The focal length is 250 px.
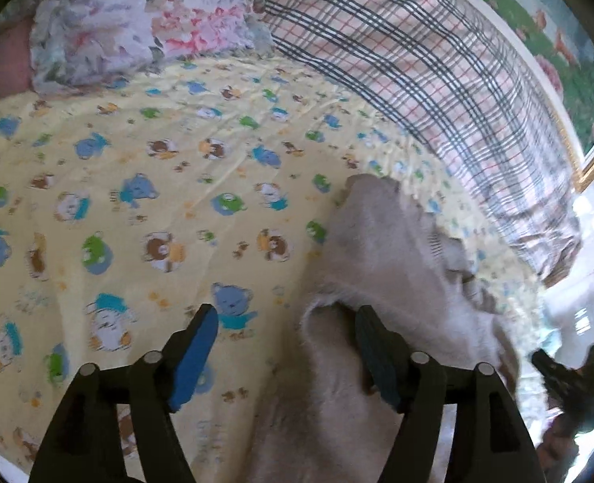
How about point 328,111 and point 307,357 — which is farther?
point 328,111

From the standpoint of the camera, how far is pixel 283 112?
0.308 meters

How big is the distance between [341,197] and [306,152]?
7.1 cm

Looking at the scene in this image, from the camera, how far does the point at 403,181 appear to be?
36.7 cm

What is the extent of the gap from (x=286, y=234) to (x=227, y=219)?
54 mm

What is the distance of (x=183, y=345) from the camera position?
76mm

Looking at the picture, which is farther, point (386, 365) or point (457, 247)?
point (457, 247)

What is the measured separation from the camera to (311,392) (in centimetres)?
12.9

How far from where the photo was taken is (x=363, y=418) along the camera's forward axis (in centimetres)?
13.5

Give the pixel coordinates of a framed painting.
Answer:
(570,56)

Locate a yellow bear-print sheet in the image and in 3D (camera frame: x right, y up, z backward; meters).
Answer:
(132, 166), at (-0.139, 0.064, -0.168)

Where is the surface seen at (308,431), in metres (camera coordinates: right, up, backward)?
(0.009, -0.116, -0.118)

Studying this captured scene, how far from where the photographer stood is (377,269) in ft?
0.711

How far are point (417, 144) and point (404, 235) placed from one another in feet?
1.027

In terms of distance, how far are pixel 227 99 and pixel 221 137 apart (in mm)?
83

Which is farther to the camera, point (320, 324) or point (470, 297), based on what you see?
point (470, 297)

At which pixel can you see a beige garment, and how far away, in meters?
(375, 247), 0.224 meters

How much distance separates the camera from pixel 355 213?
0.729 ft

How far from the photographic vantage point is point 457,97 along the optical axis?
362mm

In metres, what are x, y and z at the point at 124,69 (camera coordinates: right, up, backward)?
(-0.220, 0.226, -0.200)

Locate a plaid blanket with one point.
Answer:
[431, 75]
